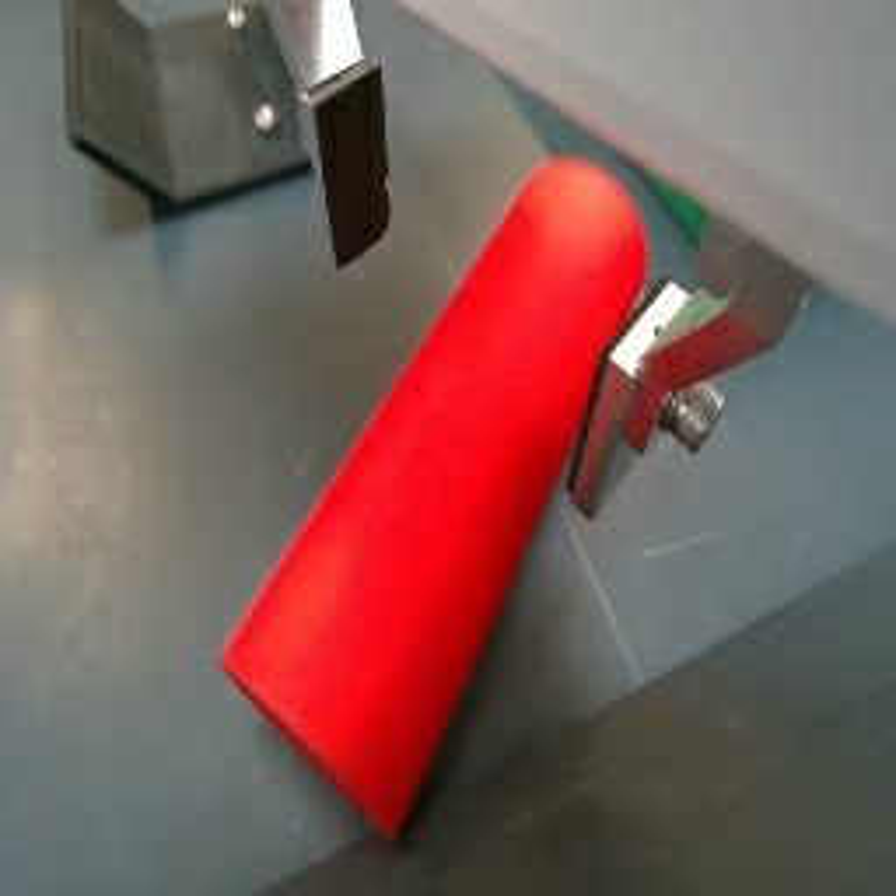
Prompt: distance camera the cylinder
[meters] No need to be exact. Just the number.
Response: 0.11

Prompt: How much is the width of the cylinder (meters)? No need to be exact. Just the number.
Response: 0.05

